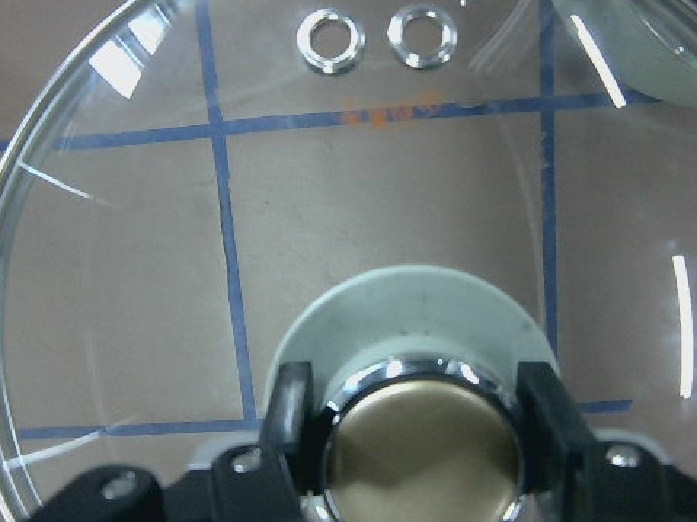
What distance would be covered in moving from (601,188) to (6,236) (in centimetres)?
40.4

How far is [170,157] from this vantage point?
49.5 centimetres

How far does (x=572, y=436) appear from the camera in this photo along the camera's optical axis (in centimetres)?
11.9

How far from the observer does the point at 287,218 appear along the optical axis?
502mm

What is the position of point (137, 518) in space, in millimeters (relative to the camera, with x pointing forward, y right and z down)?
(102, -31, 38)

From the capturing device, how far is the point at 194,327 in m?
0.527

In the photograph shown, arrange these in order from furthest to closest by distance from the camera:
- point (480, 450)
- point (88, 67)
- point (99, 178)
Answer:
1. point (99, 178)
2. point (88, 67)
3. point (480, 450)

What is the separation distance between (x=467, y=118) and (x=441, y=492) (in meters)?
0.381

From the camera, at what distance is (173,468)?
558mm

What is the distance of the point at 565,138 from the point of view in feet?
1.560

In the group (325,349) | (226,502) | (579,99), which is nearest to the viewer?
(226,502)

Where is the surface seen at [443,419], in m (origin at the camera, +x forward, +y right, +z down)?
(0.128, 0.018, 0.030)

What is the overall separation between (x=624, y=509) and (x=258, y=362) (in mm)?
452

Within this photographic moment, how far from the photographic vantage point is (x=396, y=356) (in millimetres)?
134

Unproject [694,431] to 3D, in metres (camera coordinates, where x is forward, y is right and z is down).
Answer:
(0.524, 0.268, 0.132)

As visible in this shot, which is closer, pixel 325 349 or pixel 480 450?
pixel 480 450

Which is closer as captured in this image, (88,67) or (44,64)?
(88,67)

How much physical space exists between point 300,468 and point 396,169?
0.375 metres

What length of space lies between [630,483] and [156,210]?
0.449m

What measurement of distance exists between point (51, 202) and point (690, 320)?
482 mm

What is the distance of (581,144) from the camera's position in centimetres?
47.6

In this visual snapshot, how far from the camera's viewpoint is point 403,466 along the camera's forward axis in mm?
130

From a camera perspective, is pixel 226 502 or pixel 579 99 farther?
pixel 579 99
